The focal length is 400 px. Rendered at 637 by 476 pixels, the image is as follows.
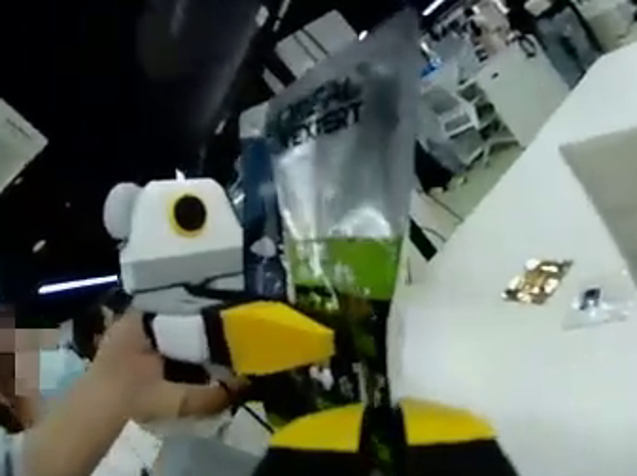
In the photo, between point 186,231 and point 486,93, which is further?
point 486,93

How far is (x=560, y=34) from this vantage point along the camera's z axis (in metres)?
1.812

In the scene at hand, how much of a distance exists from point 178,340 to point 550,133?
755 millimetres

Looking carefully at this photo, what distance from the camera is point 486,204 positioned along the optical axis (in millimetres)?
631

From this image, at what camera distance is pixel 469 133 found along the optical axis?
10.723ft

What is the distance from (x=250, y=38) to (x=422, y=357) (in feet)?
1.549

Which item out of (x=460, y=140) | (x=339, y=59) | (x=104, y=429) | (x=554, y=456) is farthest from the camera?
(x=460, y=140)

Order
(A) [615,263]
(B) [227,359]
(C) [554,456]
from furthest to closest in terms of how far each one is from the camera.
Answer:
(A) [615,263]
(C) [554,456]
(B) [227,359]

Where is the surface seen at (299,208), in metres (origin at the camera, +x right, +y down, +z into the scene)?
(-0.007, -0.010, 0.140)

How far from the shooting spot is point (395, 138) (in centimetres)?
9.9

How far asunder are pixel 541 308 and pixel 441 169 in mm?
3368

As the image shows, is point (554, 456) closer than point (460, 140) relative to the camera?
Yes

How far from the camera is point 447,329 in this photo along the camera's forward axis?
0.424 metres

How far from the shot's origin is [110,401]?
24.4 cm

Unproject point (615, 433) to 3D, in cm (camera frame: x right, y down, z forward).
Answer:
(17.3, 12.4, 17.0)

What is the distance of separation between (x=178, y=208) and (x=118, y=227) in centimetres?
4.8

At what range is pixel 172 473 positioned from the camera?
234mm

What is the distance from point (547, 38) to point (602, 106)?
1831 millimetres

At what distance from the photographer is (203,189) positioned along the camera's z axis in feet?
0.776

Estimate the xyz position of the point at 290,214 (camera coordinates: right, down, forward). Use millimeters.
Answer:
(-11, -9, 146)

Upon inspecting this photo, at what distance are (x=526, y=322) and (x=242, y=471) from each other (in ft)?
0.912

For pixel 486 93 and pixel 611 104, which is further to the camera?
pixel 486 93

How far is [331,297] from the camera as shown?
0.130 meters
